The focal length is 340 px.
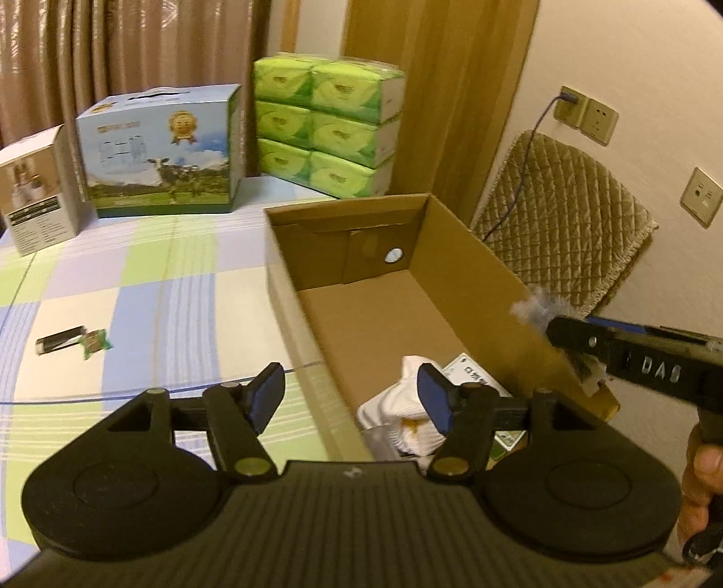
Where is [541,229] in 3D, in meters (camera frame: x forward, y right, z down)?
(0.724, 0.435, -0.153)

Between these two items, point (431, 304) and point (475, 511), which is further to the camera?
point (431, 304)

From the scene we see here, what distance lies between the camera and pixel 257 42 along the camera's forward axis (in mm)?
1046

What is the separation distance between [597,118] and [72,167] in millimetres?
1086

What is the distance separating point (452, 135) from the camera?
776 millimetres

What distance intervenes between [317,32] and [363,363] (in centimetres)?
72.3

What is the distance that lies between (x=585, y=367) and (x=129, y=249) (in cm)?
58.8

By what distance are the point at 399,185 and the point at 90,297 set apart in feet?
2.34

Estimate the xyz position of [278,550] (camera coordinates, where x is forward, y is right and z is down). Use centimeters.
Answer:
(4.0, -1.2, 3.9)

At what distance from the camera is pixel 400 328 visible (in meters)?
0.43

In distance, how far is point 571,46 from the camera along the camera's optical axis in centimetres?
53.3

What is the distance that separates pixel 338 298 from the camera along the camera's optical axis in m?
0.45

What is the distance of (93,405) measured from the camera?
0.27 m

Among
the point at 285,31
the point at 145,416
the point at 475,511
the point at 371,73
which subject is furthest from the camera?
the point at 285,31

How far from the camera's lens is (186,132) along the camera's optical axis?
1.404 ft

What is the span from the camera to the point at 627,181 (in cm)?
54.0

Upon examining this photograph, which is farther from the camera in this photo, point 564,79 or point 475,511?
point 564,79

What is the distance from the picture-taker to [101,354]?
31.6cm

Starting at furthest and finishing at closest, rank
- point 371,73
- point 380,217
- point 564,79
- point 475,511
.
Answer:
point 564,79
point 371,73
point 380,217
point 475,511

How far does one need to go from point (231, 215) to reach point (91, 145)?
0.965 ft

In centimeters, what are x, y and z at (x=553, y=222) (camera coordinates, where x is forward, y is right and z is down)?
(69.3, 45.1, -16.5)

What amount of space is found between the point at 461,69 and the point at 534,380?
69.9 centimetres

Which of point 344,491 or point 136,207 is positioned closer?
point 344,491
